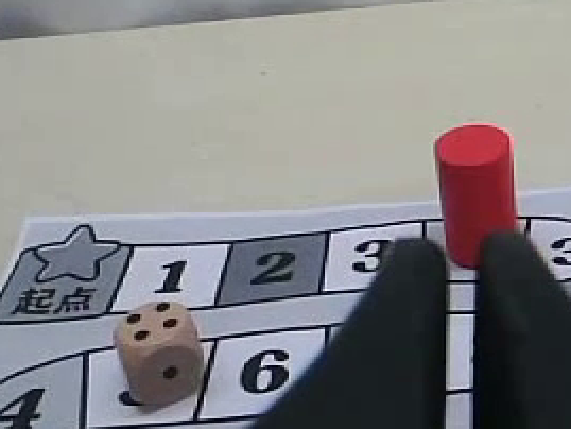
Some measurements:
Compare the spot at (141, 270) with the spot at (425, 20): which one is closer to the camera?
the spot at (141, 270)
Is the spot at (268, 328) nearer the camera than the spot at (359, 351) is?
no
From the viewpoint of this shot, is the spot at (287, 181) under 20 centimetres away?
no
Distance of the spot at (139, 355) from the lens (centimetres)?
41.8 centimetres
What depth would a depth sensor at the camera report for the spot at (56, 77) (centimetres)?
69.6 centimetres
